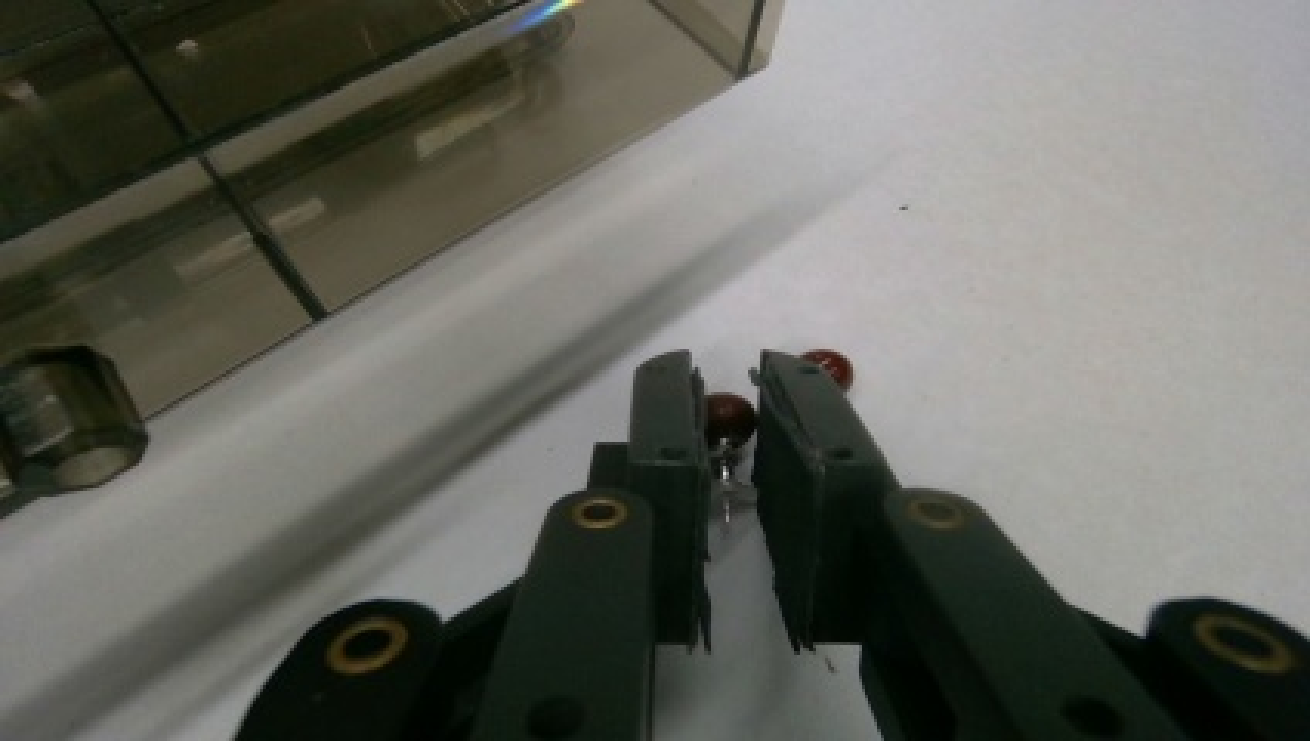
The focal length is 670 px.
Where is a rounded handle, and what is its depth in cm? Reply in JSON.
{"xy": [72, 424], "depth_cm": 5.9}
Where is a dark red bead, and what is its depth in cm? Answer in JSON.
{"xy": [730, 418], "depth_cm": 9.5}
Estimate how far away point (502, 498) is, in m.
0.109
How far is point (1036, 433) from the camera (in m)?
0.118
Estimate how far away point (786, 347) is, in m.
0.124
